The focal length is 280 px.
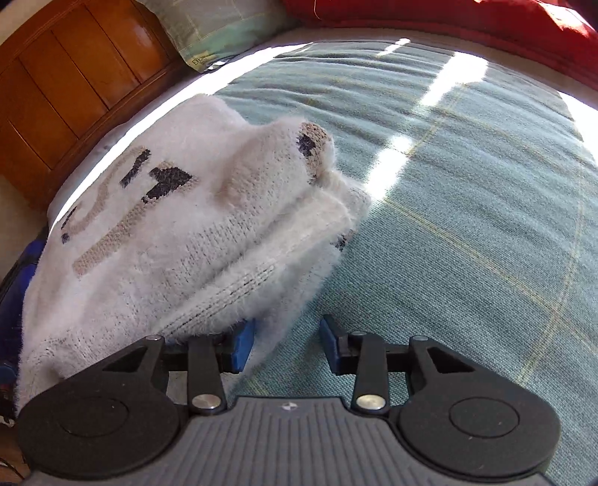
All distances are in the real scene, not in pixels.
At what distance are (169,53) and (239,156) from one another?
0.813 meters

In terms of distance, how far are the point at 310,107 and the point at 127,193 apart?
231mm

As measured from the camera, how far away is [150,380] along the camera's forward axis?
62mm

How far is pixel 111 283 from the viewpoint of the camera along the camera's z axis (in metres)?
0.109

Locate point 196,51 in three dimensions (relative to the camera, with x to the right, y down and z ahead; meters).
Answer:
(-0.257, -0.559, 0.575)

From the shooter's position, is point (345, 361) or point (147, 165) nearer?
point (345, 361)

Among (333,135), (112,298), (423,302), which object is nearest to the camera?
(112,298)

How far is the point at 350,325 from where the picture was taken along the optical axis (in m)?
0.143

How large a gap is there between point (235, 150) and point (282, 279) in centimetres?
8.0

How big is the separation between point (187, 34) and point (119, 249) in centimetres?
75.0

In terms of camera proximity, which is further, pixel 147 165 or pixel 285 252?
pixel 147 165

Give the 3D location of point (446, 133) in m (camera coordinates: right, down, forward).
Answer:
(0.142, -0.112, 0.206)

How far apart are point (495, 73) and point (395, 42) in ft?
0.679

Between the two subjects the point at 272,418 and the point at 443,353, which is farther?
the point at 443,353

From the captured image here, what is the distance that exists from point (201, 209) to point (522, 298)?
0.175 metres

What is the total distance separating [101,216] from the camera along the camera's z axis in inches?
5.98

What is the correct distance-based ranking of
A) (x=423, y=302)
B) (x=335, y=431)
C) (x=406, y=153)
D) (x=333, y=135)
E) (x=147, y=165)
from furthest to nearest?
1. (x=333, y=135)
2. (x=406, y=153)
3. (x=147, y=165)
4. (x=423, y=302)
5. (x=335, y=431)

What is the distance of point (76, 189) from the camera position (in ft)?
1.465

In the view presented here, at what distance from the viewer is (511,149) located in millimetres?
173

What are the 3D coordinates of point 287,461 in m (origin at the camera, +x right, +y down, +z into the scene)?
(0.000, 0.038, 0.042)

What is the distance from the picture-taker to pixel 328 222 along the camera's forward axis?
12.2 cm

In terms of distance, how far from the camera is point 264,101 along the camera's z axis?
1.133 ft

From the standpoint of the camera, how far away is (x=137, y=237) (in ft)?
0.412
